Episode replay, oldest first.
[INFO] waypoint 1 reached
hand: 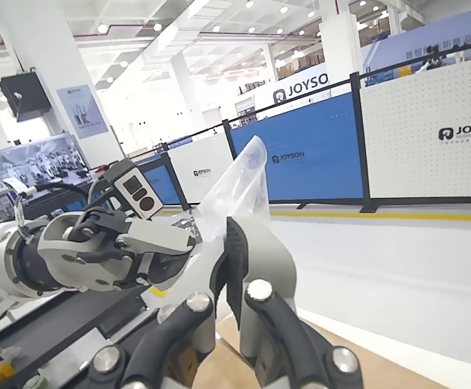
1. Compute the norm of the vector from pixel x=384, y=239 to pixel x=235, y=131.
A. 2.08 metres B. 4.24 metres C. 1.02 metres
A
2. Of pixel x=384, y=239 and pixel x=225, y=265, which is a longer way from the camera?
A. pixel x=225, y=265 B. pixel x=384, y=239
B
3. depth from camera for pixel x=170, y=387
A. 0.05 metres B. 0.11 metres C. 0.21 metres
A
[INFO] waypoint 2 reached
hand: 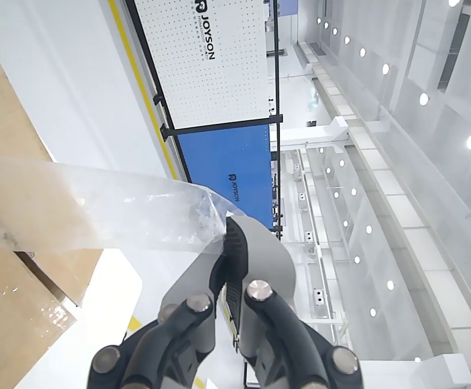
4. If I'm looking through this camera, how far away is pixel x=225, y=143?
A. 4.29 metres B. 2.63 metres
B
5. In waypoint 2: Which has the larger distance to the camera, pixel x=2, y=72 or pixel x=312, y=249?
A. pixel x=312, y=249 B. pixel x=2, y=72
A
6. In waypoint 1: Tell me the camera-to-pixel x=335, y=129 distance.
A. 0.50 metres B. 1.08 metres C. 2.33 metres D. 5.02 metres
C
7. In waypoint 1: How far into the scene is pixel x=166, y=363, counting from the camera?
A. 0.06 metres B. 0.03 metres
A
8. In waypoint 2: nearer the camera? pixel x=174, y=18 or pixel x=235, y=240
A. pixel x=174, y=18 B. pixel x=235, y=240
B
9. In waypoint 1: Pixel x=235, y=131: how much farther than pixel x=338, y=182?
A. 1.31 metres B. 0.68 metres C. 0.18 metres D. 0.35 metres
B
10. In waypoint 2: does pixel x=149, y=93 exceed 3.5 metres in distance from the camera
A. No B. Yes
A
